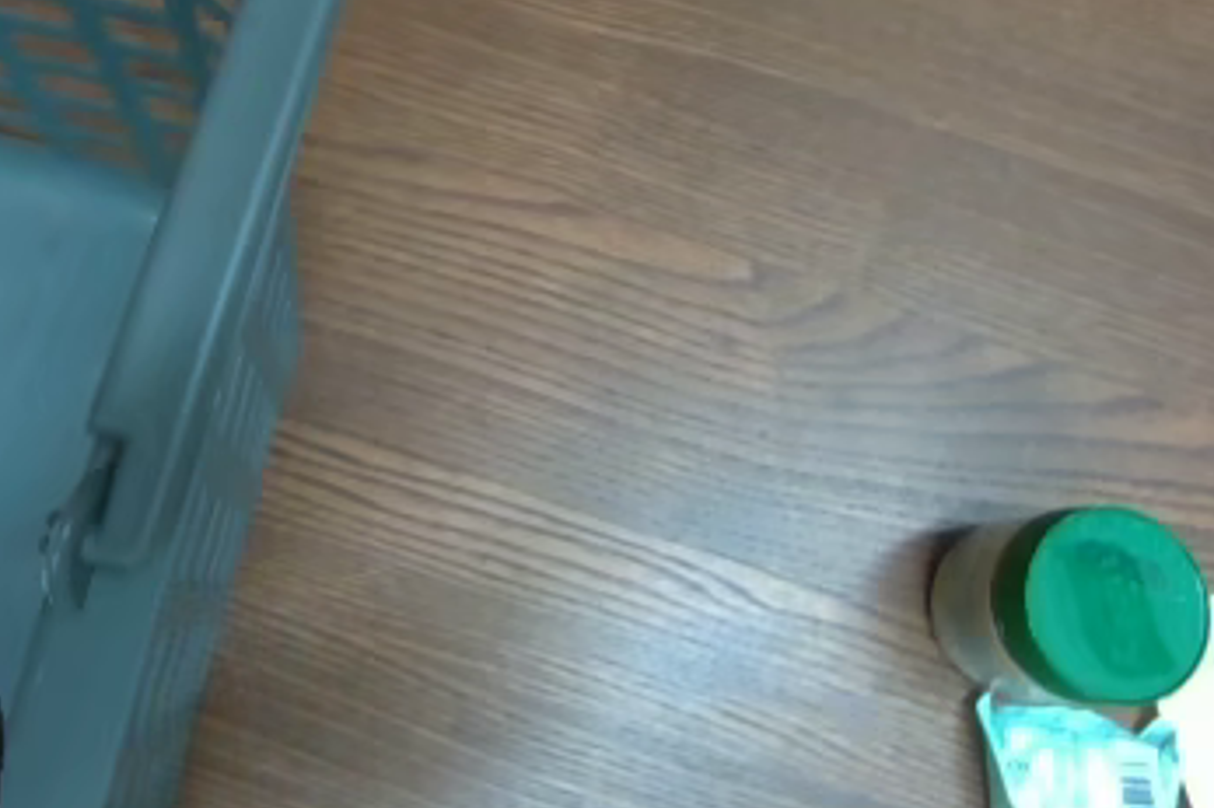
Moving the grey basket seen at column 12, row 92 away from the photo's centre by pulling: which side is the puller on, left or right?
Left.
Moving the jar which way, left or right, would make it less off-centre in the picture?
Left.
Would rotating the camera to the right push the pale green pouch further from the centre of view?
No.
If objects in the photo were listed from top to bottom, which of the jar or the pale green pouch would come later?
The pale green pouch.
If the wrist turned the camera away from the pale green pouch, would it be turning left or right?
Left.
